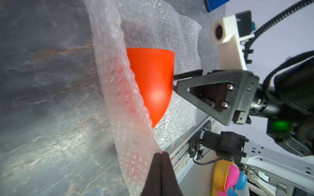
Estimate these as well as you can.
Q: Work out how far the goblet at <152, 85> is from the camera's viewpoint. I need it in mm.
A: That's 125mm.
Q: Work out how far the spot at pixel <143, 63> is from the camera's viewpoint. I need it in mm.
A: That's 117mm.
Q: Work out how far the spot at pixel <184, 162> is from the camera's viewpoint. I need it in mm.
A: That's 385mm.
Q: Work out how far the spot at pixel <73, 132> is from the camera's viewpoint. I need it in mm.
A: That's 142mm.
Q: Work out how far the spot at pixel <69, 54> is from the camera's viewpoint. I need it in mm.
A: That's 131mm.
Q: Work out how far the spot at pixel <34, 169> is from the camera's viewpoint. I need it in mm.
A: That's 120mm.
